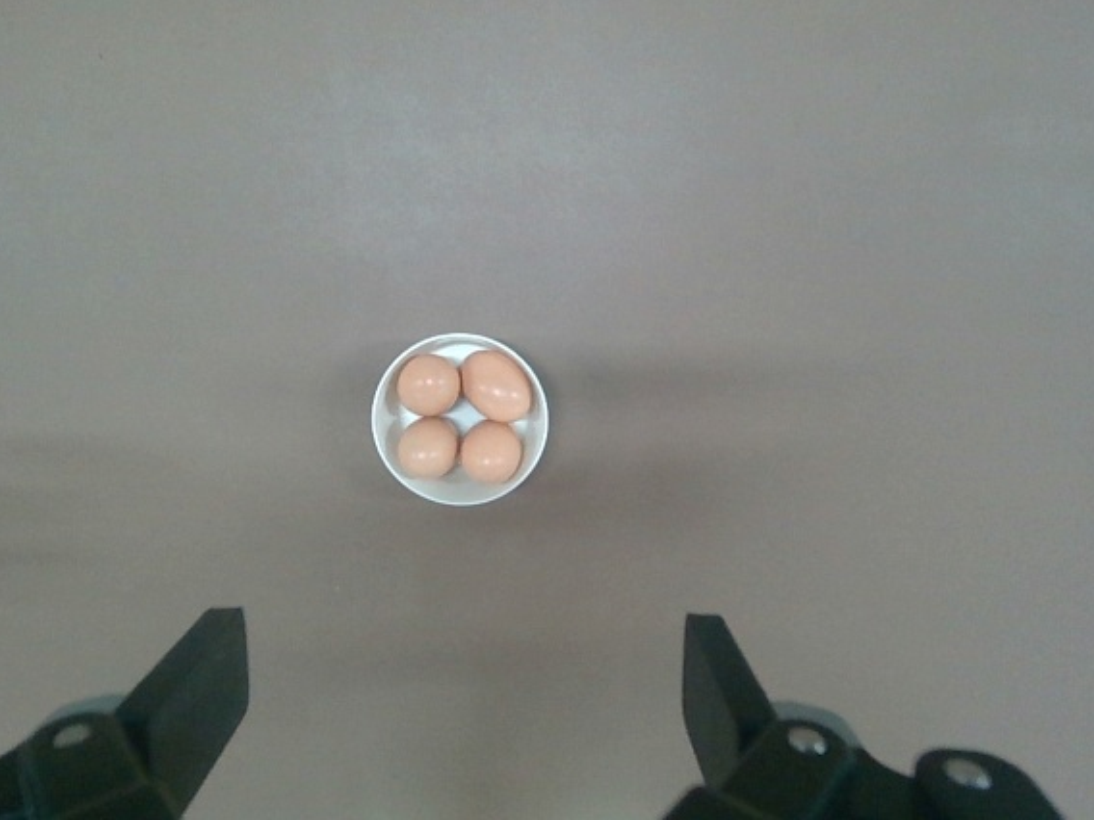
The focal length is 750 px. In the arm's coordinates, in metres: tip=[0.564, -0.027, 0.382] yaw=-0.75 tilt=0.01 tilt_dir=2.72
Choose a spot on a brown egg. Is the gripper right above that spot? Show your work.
Brown egg: pixel (497, 385)
Going straight down, the gripper lands at: (503, 390)
Offset right in the image ~ -0.003 m
Offset up in the image ~ 0.002 m
Image right, in the arm's axes = (cos(yaw), sin(yaw)) = (cos(-0.75), sin(-0.75)) = (0.732, -0.682)
Image up, in the arm's axes = (-sin(yaw), cos(yaw)) = (0.682, 0.732)
Move = offset right * image right + offset up * image up = -0.003 * (0.732, -0.682) + 0.002 * (0.682, 0.732) = (-0.001, 0.004) m
Goal = tip + move = (0.564, -0.027) + (-0.001, 0.004) = (0.563, -0.023) m
Length of the move = sqrt((-0.001)**2 + 0.004**2) = 0.004 m
Lined up (within 0.02 m)? 0.004 < 0.02, so yes
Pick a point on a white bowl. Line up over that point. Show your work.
White bowl: pixel (390, 416)
Going straight down, the gripper lands at: (503, 390)
Offset right in the image ~ -0.079 m
Offset up in the image ~ -0.021 m
Image right, in the arm's axes = (cos(yaw), sin(yaw)) = (cos(-0.75), sin(-0.75)) = (0.732, -0.682)
Image up, in the arm's axes = (-sin(yaw), cos(yaw)) = (0.682, 0.732)
Move = offset right * image right + offset up * image up = -0.079 * (0.732, -0.682) + (-0.021) * (0.682, 0.732) = (-0.072, 0.039) m
Goal = tip + move = (0.564, -0.027) + (-0.072, 0.039) = (0.492, 0.012) m
Length of the move = sqrt((-0.072)**2 + 0.039**2) = 0.082 m
Lined up already (within 0.02 m)? 0.082 >= 0.02, so no
